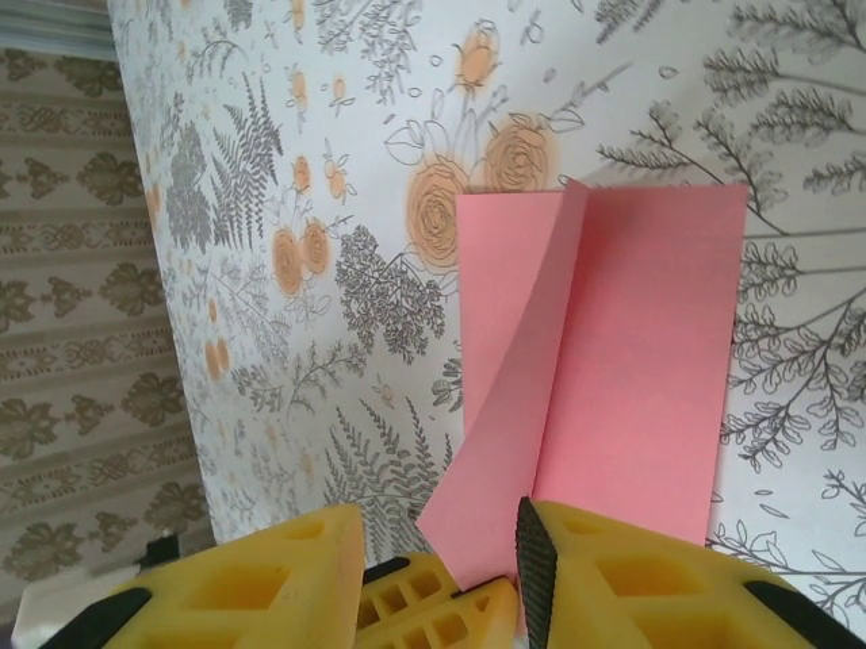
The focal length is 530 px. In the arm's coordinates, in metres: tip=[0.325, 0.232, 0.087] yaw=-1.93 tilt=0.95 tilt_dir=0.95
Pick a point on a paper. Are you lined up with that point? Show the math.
Paper: pixel (650, 352)
Going straight down, the gripper lands at: (673, 418)
Offset right in the picture ≈ -0.007 m
Offset up in the picture ≈ 0.016 m
Picture right, in the arm's axes = (cos(yaw), sin(yaw)) = (cos(-1.93), sin(-1.93)) = (-0.352, -0.936)
Picture up, in the arm's axes = (-sin(yaw), cos(yaw)) = (0.936, -0.352)
Move = offset right * picture right + offset up * picture up = -0.007 * (-0.352, -0.936) + 0.016 * (0.936, -0.352) = (0.017, 0.001) m
Target = tip + move = (0.325, 0.232) + (0.017, 0.001) = (0.342, 0.233) m
Distance to move = sqrt(0.017^2 + 0.001^2) = 0.017 m
Lined up (within 0.02 m)? 0.017 < 0.02, so yes
